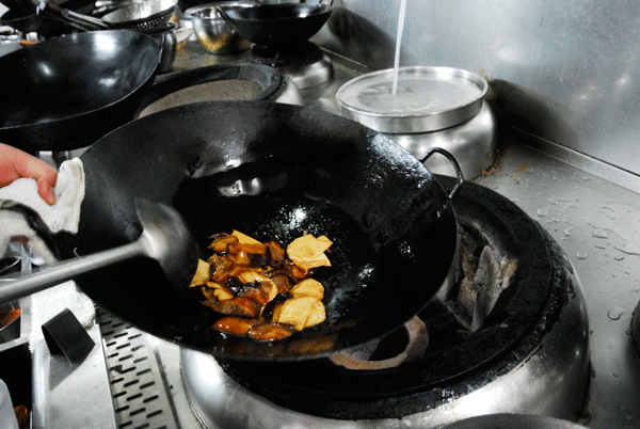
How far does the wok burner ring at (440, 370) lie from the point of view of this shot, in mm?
711 mm
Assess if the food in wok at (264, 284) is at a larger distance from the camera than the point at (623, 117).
No
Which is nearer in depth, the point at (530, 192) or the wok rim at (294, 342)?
The wok rim at (294, 342)
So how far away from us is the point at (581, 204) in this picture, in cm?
112 cm
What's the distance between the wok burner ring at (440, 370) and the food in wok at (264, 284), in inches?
9 in
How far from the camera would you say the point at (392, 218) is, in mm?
842 mm
